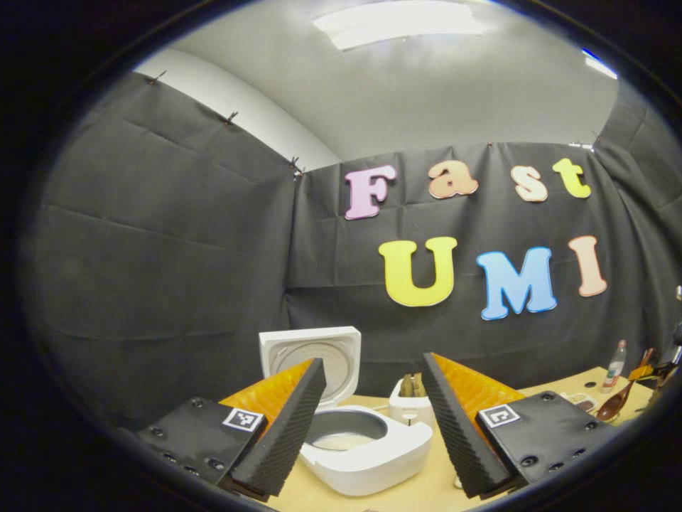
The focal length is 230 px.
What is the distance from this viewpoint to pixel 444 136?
234.9 centimetres

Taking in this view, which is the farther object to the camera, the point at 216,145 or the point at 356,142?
the point at 356,142

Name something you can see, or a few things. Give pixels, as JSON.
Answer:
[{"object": "rice cooker", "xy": [367, 455]}, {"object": "desk", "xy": [425, 491]}]

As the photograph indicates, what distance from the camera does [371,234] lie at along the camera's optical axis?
1113 millimetres

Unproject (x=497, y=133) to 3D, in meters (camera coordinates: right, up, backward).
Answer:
(1.896, 1.790, -1.933)

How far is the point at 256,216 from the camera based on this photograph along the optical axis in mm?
1154

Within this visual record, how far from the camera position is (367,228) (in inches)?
44.76

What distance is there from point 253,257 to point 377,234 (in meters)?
0.639

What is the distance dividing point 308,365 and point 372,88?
277.7 centimetres

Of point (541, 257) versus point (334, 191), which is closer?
point (541, 257)

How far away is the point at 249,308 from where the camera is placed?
100.3 cm

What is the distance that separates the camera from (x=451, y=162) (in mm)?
1023

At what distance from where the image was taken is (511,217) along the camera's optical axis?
0.801 meters

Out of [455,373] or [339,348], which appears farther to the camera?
[339,348]

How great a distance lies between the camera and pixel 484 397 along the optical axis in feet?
0.224

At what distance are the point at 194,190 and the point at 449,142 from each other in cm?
300.4

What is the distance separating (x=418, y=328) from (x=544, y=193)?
98.0 cm

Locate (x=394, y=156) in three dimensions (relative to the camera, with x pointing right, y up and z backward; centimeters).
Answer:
(30.8, 68.4, -122.2)
